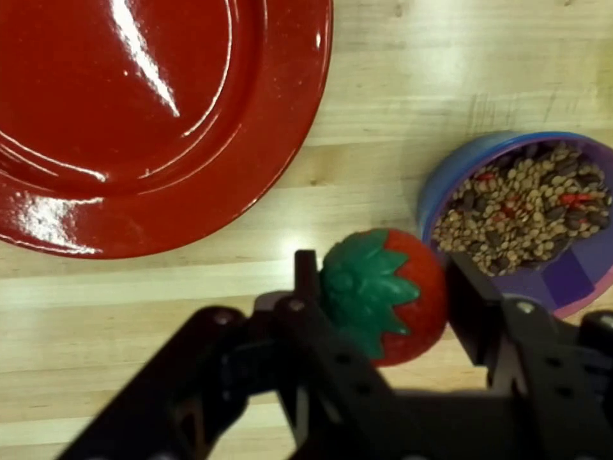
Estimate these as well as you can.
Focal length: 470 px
**how far apart point (378, 140) and the strawberry at (417, 288)**
The distance is about 0.152 meters.

**Guess how far point (513, 206) is from the lens.**
Around 0.267 meters.

**How far into the scene is the strawberry at (417, 288), counting from the camera?**
The camera is 0.146 meters from the strawberry at (417, 288).

